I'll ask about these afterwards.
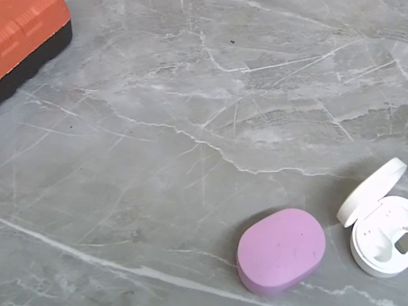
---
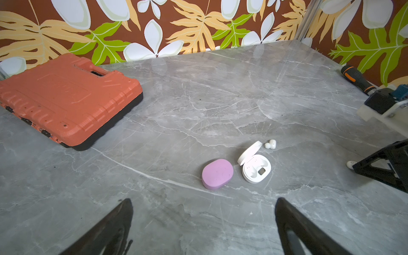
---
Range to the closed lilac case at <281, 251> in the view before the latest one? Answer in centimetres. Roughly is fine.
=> About 25 centimetres.
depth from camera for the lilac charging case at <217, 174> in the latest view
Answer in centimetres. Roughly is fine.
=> I'd say 25 centimetres.
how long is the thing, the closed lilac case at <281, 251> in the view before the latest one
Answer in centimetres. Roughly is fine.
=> Roughly 6 centimetres at its longest.
